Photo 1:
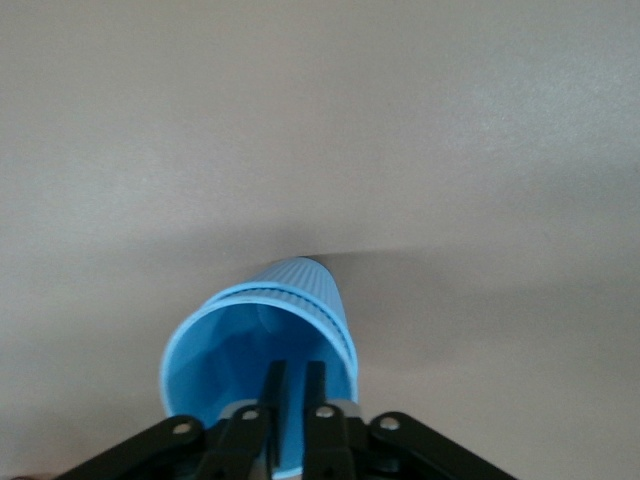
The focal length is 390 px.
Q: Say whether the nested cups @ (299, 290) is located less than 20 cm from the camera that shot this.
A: yes
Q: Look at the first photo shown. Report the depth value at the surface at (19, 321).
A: 31.5 cm
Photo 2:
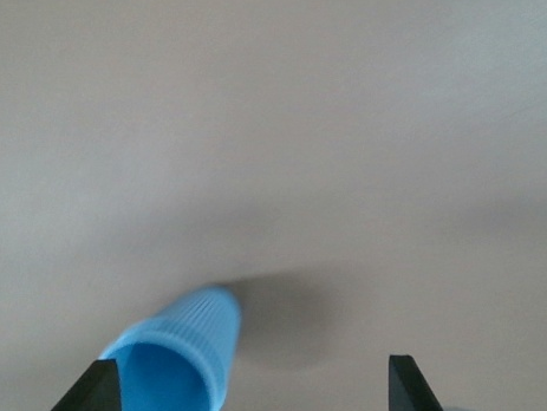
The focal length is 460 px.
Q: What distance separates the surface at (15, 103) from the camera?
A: 40.2 cm
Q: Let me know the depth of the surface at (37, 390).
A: 44.7 cm
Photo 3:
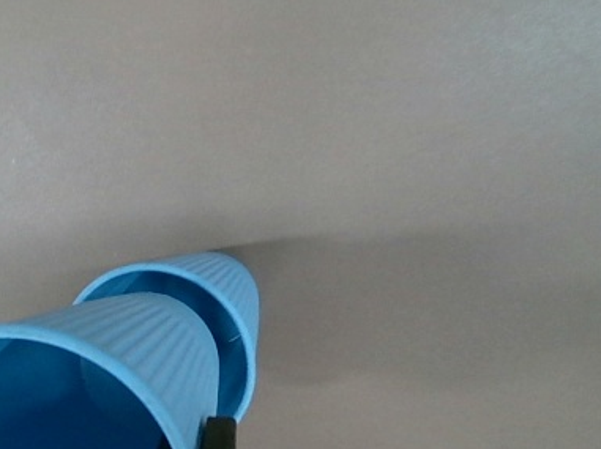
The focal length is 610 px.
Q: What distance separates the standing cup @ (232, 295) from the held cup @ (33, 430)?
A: 10.9 cm
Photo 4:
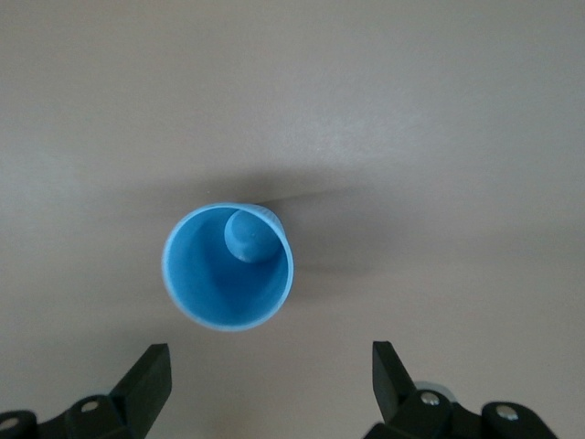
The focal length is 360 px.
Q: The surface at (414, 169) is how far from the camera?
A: 32.0 cm
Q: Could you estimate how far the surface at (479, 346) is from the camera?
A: 34.5 cm
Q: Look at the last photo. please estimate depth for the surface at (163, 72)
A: 31.3 cm
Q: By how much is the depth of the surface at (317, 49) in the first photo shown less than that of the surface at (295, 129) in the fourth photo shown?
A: 6.9 cm
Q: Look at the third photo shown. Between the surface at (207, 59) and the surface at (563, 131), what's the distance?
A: 18.4 cm
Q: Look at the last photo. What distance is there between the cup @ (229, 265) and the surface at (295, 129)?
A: 13.6 cm
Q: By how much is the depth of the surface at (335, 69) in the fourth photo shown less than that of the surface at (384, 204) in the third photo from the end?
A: 5.6 cm
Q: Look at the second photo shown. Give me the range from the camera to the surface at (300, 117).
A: 36.5 cm
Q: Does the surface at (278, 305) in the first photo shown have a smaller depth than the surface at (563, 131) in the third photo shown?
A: yes
